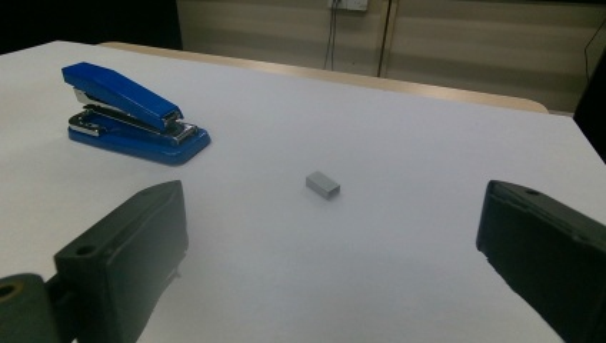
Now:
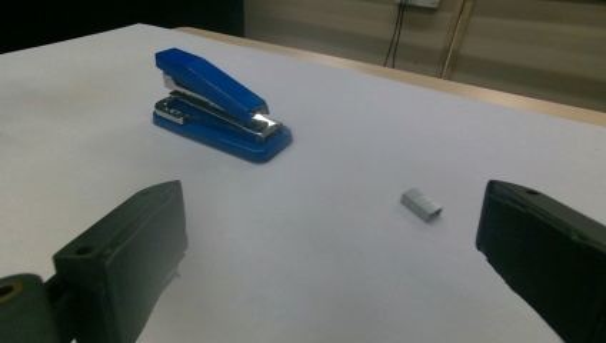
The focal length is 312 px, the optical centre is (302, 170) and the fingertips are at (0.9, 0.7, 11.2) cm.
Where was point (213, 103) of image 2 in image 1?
[128, 113]
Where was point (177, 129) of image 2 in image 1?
[94, 141]
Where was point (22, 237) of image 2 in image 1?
out of view
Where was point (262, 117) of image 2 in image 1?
[177, 122]
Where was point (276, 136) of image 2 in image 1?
[192, 138]
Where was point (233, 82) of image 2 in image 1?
[145, 91]
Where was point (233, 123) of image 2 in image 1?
[148, 130]
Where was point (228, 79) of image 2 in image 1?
[139, 89]
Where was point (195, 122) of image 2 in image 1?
[111, 133]
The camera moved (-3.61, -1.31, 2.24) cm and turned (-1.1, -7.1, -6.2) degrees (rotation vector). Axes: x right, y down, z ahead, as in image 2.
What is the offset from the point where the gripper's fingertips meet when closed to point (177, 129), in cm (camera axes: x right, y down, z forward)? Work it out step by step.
Match in image 1: (94, 141)
Lens distortion: small, but there's too little parallax to triangulate reliably
Depth ≈ 27.1 cm
Right of the camera = (x − centre x) × depth / focal length = (177 − 302) × 27.1 / 312 = -10.9 cm
Down from the camera = (y − centre y) × depth / focal length = (129 − 170) × 27.1 / 312 = -3.6 cm
Offset = (right, down, depth) − fingertips = (-10.9, -3.6, 27.1) − (0.9, 0.7, 11.2) = (-11.8, -4.3, 15.9) cm
Between the fingers? no
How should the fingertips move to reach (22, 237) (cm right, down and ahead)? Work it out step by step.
Match in image 1: out of view, so can't triangulate
Depth ≈ 18.2 cm
Right of the camera ≈ -16.5 cm
Down from the camera ≈ 4.0 cm
Offset = (right, down, depth) − fingertips = (-16.5, 4.0, 18.2) − (0.9, 0.7, 11.2) = (-17.4, 3.3, 7.0) cm
Between the fingers? no
